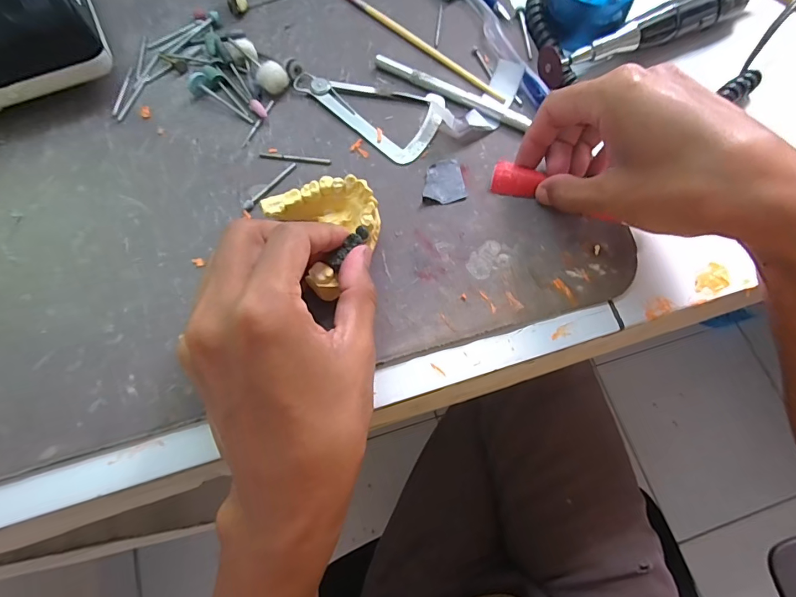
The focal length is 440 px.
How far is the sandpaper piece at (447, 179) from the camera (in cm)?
27.2
